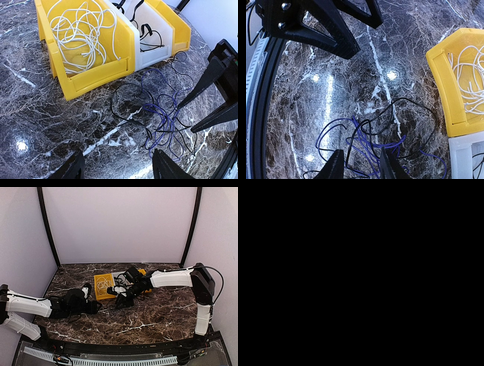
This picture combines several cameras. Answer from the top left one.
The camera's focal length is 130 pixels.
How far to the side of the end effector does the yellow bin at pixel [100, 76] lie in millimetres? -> 24mm left
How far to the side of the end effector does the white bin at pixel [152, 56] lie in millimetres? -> 66mm right
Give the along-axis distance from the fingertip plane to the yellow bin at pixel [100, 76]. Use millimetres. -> 104mm
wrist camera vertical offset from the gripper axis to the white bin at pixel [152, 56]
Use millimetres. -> 53mm up
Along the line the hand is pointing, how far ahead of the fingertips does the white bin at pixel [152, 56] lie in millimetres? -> 172mm
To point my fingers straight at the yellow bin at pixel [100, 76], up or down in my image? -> up
